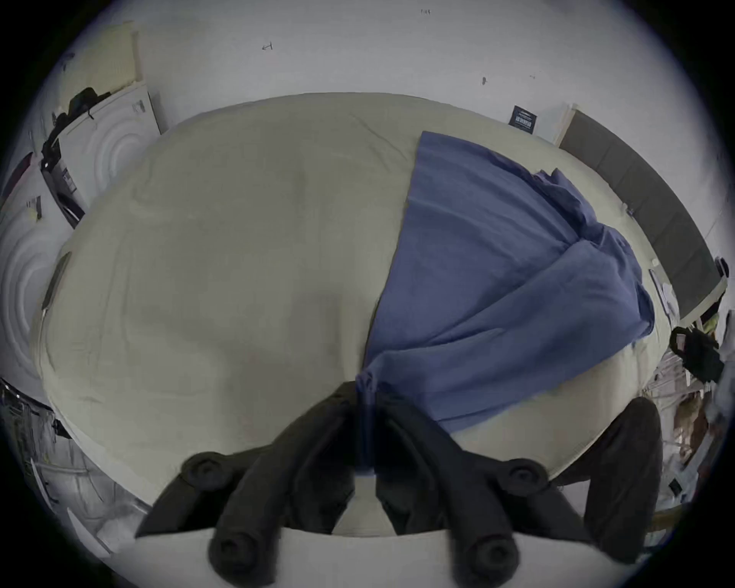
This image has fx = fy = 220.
- Find the distance between the surface at x=365, y=264 and the camera. Answer in centimetres. Number only.
= 16.3
- Find the distance between the surface at x=382, y=232 and the camera. Answer in centimetres. Number only.
= 17.9
- Find the distance between the surface at x=285, y=115 and the camera. Answer in centimetres. Number only.
= 37.7
